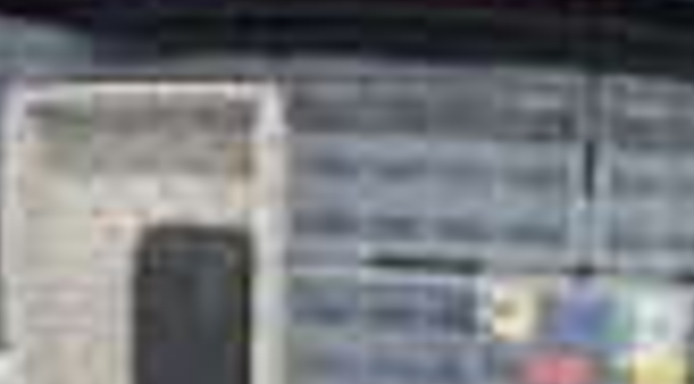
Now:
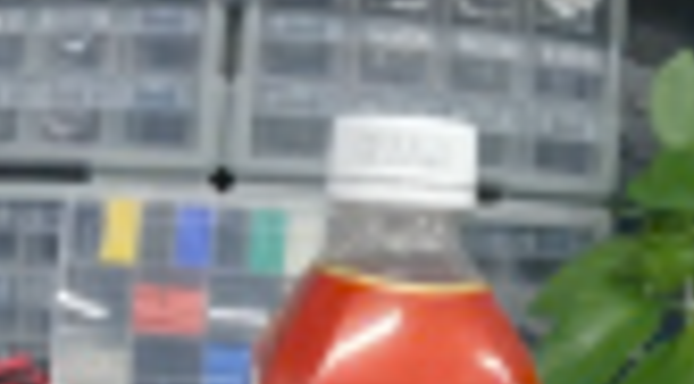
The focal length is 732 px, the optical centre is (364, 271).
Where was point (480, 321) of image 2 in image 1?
out of view
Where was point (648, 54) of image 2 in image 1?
out of view
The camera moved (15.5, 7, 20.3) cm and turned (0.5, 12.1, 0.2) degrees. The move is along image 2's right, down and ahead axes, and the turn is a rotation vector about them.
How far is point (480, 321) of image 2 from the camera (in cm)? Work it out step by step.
In image 1: out of view, so can't triangulate
Estimated depth: about 13.9 cm
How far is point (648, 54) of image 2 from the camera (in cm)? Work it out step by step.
In image 1: out of view, so can't triangulate
Estimated depth: about 67.0 cm
